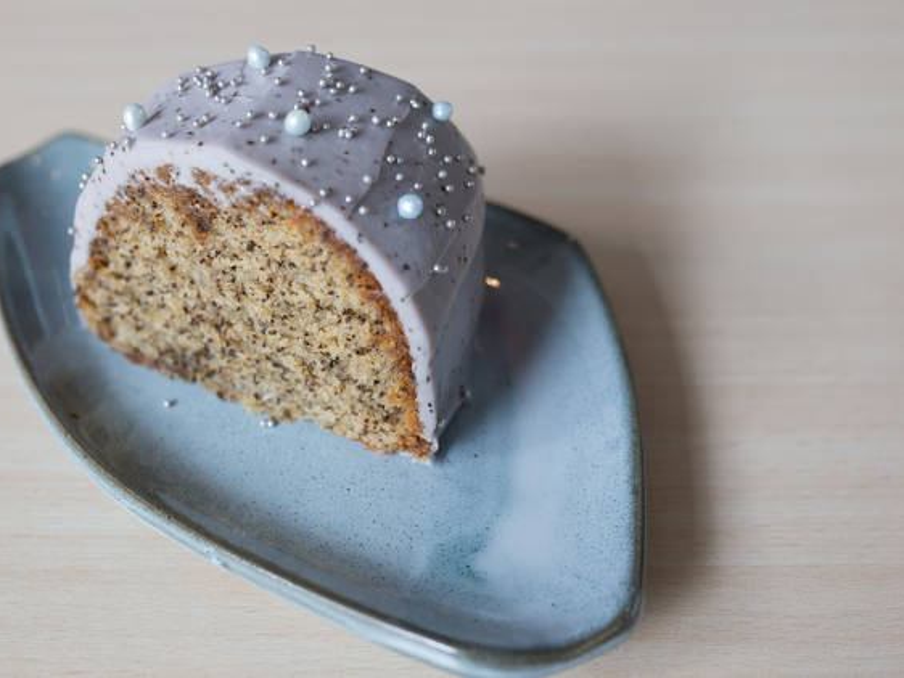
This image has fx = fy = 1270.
Determine the physical width of the cake slice.
8.5 cm.
what is distance of the cake slice to the camera
25.8 cm.
